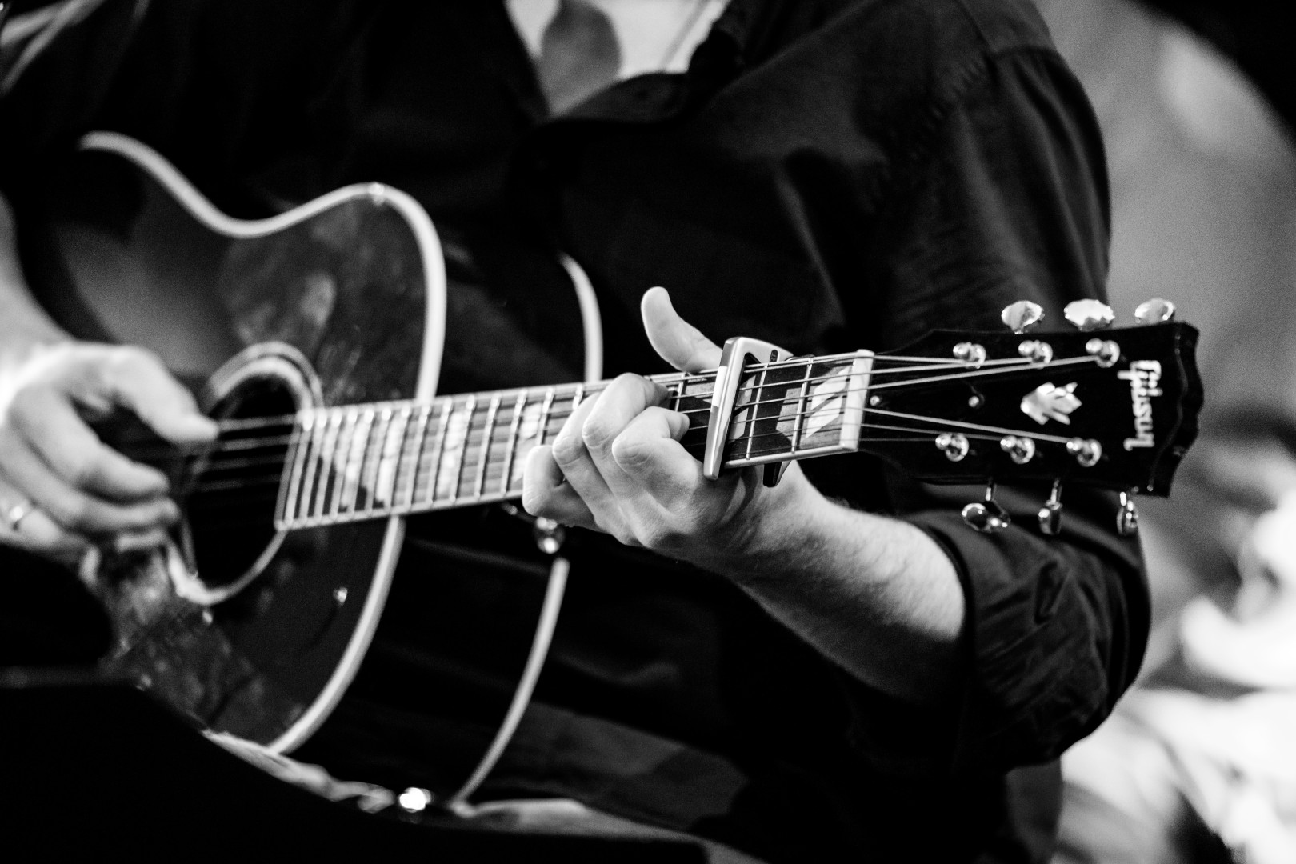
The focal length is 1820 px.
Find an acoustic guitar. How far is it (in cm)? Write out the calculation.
Pixel: (405, 450)
Edge pixels: (133, 450), (1194, 404)
Apparent size = √((1194 − 133)² + (450 − 404)²) = 1062 px
Real size ≈ 50.8 cm
Depth = focal length × real size / apparent size = 1820 × 50.8 / 1062 = 87.1 cm
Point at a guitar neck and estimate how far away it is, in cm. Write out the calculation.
Pixel: (530, 418)
Edge pixels: (282, 479), (862, 397)
Apparent size = √((862 − 282)² + (479 − 397)²) = 586 px
Real size ≈ 25.8 cm
Depth = focal length × real size / apparent size = 1820 × 25.8 / 586 = 80.1 cm
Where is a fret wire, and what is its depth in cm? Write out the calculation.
Pixel: (294, 473)
Edge pixels: (286, 522), (307, 414)
Apparent size = √((307 − 286)² + (522 − 414)²) = 110 px
Real size ≈ 5.4 cm
Depth = focal length × real size / apparent size = 1820 × 5.4 / 110 = 89.3 cm
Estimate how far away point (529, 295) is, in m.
0.884
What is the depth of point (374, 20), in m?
1.023
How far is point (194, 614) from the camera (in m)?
0.914
